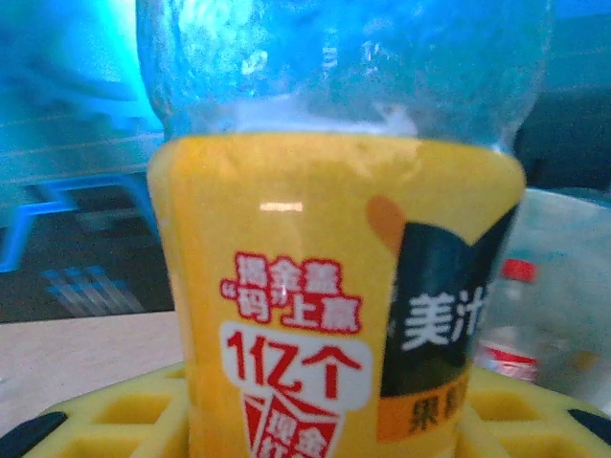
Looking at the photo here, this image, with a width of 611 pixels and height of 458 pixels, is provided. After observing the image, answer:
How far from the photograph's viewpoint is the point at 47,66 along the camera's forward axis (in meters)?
0.349

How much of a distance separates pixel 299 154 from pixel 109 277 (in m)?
0.621

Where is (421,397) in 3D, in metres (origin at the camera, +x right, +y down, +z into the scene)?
(0.017, 0.025, 0.055)

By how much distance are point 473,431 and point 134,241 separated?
0.538 metres

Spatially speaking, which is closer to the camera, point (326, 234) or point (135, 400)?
point (326, 234)

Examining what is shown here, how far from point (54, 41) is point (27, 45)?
0.026 metres

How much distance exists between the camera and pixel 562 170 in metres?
0.437

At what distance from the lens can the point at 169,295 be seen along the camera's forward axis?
2.029 ft

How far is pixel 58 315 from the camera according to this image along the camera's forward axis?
659 millimetres

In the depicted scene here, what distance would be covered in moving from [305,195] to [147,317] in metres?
0.674

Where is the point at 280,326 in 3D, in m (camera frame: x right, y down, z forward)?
(-0.003, 0.013, 0.052)

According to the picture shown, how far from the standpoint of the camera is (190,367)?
6.3 cm

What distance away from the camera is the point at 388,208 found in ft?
0.164

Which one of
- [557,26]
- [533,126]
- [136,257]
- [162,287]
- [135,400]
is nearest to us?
[135,400]

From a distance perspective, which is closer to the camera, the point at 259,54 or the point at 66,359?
the point at 259,54

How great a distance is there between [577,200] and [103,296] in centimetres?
65.6

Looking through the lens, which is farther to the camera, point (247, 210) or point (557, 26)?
point (557, 26)

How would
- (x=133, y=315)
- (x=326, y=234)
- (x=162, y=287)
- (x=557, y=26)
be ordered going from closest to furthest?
(x=326, y=234) → (x=557, y=26) → (x=162, y=287) → (x=133, y=315)

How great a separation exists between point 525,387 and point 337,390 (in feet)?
0.136

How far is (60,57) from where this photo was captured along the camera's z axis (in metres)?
0.344

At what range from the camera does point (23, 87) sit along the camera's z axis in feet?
1.193

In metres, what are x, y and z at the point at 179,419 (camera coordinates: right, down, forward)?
(-0.021, 0.032, 0.062)

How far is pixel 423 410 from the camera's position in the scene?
56 millimetres
